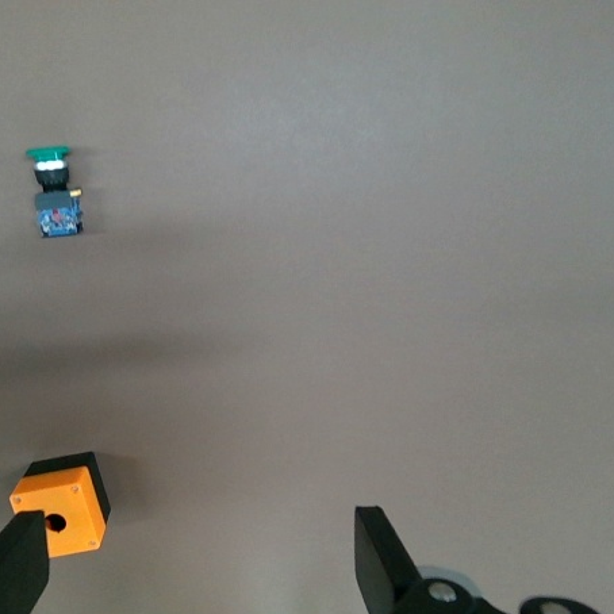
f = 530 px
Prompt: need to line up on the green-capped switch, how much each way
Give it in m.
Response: 0.149 meters to the left and 0.142 meters up in the tool frame.

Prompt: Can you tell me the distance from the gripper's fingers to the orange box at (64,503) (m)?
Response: The orange box is 0.399 meters away.

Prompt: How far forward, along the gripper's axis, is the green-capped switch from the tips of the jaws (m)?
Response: Something like 0.323 meters.

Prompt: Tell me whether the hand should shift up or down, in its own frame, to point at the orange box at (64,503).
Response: In the gripper's own frame, pointing straight at the orange box at (64,503) requires the gripper to move down.

